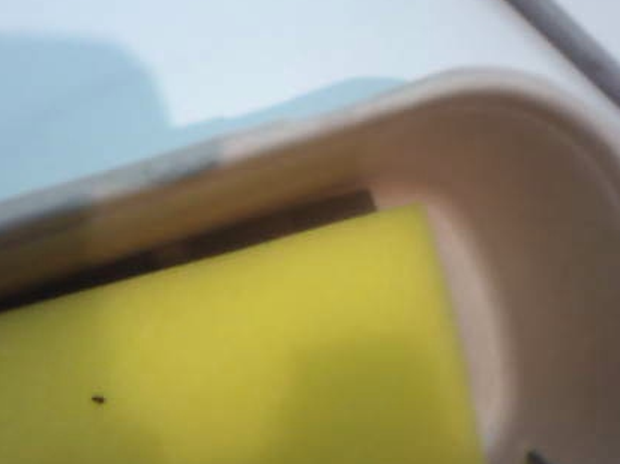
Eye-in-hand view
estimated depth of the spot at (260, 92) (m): 0.17
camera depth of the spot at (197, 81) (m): 0.17
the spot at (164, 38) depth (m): 0.17
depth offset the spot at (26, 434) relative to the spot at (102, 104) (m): -0.05
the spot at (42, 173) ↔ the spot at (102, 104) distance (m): 0.02
